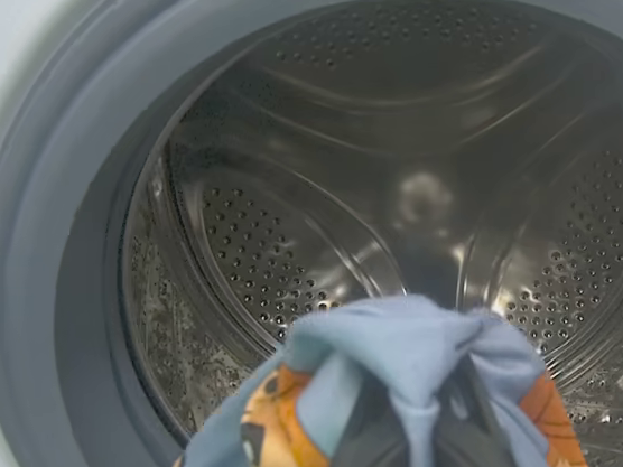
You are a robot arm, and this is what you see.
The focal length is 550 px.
more distant of the spot at 22,405 / the spot at 107,111 - The spot at 22,405
the spot at 107,111 distance from the spot at 6,318 - 8 centimetres
the spot at 6,318 z distance from camera - 21 centimetres
camera-to-spot at 12,217 distance - 20 centimetres
